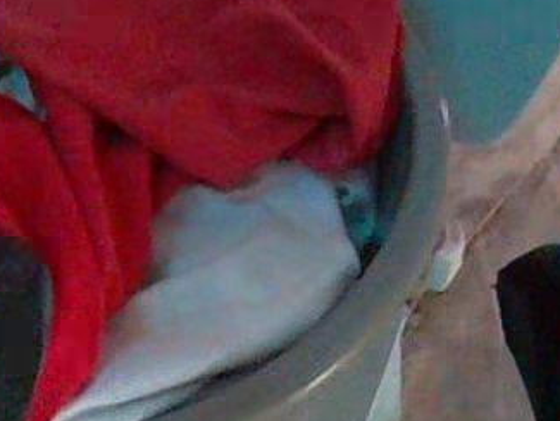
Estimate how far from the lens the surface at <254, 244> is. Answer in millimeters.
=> 243 mm.
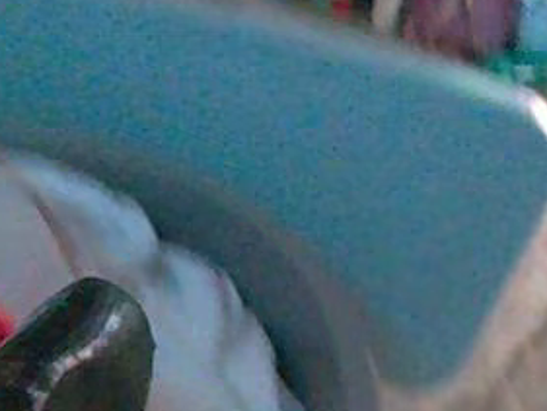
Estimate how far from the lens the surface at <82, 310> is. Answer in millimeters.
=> 89 mm.
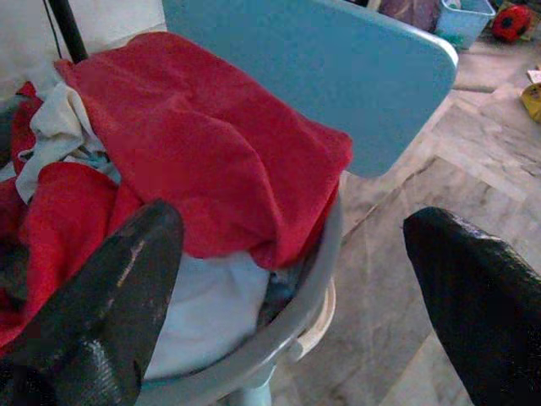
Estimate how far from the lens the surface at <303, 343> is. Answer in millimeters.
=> 210 mm.
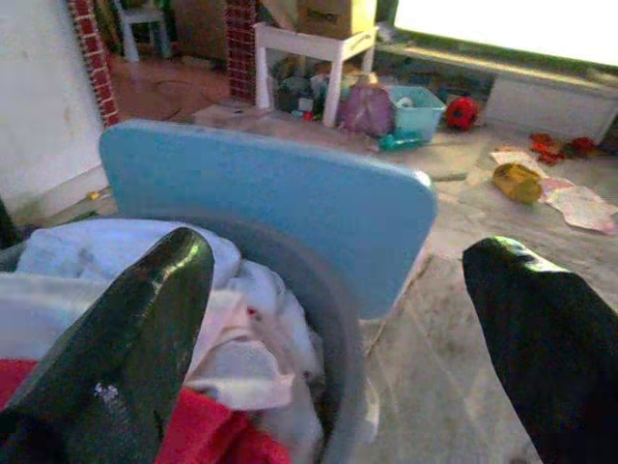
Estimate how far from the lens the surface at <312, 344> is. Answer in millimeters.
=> 307 mm.
